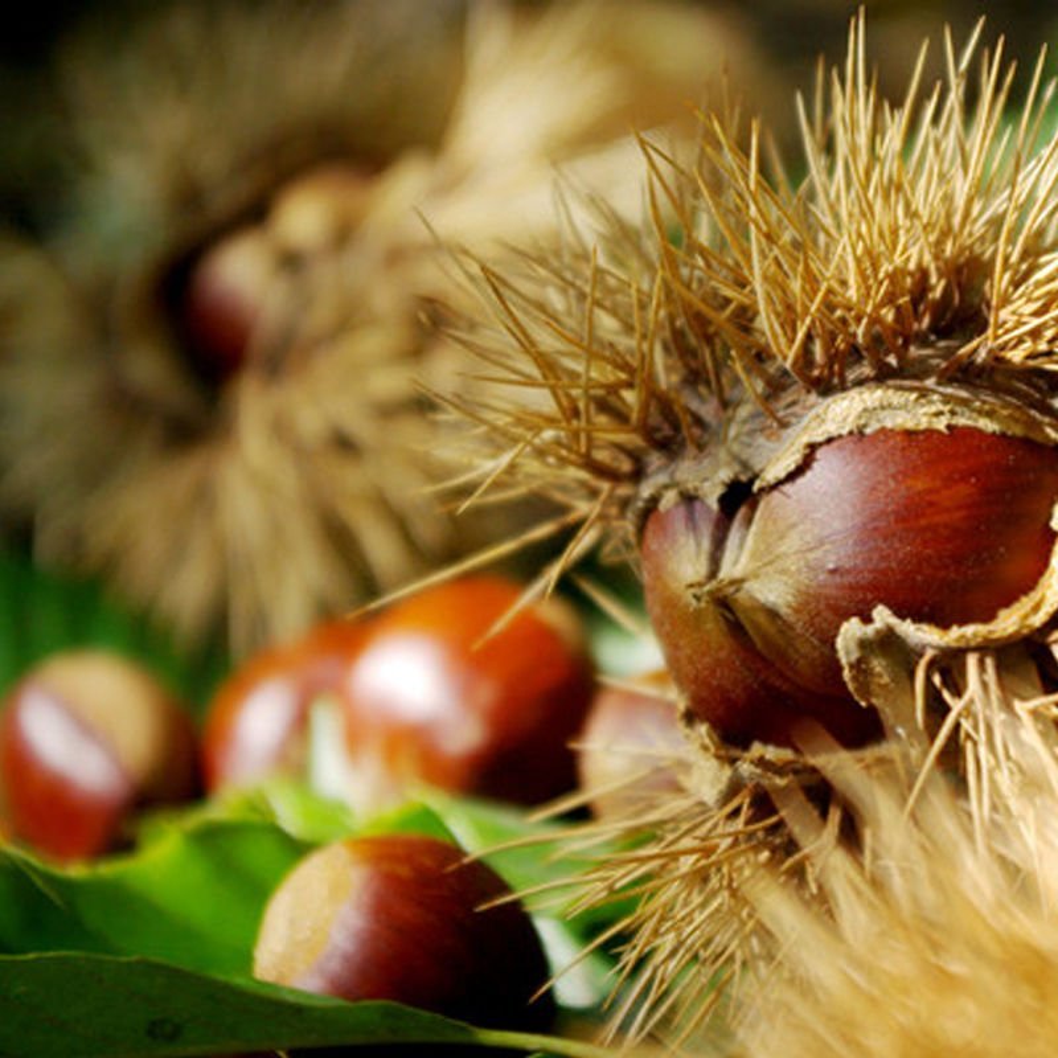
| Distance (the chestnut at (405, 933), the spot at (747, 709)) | 4 cm |
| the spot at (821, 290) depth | 20 cm |
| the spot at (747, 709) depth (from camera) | 21 cm |
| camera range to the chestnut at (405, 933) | 22 cm |
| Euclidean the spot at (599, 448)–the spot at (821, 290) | 3 cm |
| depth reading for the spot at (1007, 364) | 21 cm |
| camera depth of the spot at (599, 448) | 23 cm |
